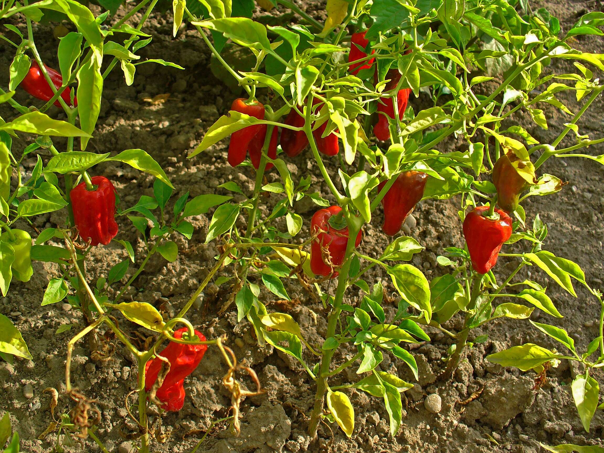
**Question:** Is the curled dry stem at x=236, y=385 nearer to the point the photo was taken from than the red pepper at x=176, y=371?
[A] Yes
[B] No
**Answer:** A

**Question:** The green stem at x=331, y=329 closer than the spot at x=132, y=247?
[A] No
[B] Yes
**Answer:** B

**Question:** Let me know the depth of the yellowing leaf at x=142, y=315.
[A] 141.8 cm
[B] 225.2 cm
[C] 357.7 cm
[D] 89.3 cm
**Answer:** D

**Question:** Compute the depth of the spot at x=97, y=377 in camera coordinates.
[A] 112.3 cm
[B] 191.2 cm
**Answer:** A

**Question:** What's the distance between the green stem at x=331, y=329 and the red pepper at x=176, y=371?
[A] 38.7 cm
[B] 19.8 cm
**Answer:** B

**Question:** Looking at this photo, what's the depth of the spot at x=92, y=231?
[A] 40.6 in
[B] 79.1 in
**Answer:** A

